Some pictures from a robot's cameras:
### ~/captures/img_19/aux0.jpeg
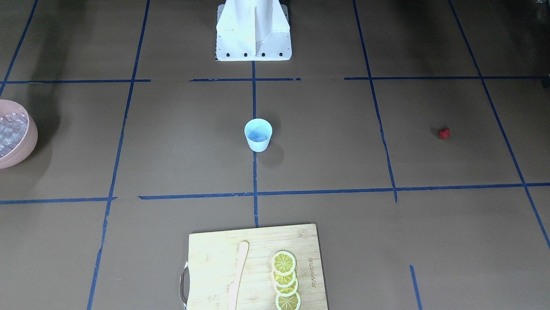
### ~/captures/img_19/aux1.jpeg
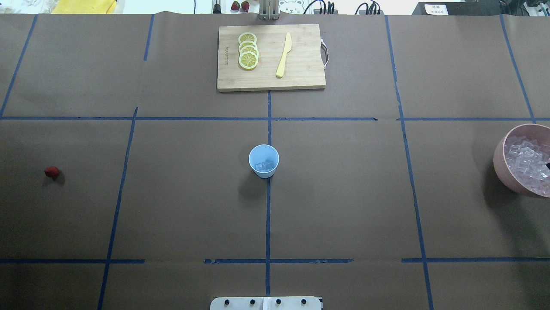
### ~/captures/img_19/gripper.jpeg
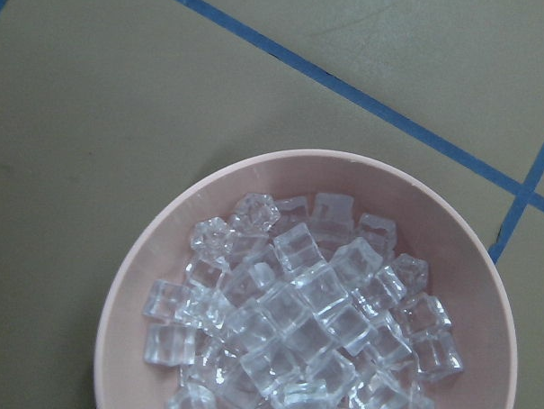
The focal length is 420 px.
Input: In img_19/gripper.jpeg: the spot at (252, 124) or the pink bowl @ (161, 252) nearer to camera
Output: the pink bowl @ (161, 252)
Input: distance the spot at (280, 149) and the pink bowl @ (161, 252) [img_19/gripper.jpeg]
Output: 4.8 inches
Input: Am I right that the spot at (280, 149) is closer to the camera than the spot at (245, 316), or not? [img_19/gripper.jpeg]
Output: no
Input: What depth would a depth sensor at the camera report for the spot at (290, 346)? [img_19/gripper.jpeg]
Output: 9.3 inches
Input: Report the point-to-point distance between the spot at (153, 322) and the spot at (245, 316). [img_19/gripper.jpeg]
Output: 2.1 inches
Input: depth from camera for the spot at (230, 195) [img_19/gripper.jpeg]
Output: 9.3 inches
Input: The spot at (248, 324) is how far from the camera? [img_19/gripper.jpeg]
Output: 9.3 inches
